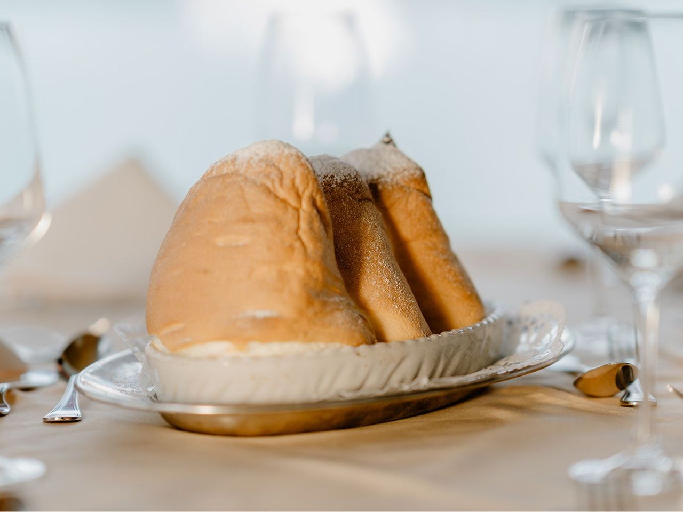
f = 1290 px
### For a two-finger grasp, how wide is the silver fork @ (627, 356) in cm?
About 2.0 cm

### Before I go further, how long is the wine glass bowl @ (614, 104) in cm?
About 11.3 cm

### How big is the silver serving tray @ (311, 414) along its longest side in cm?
About 31.9 cm

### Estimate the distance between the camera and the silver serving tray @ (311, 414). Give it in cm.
About 81.9 cm

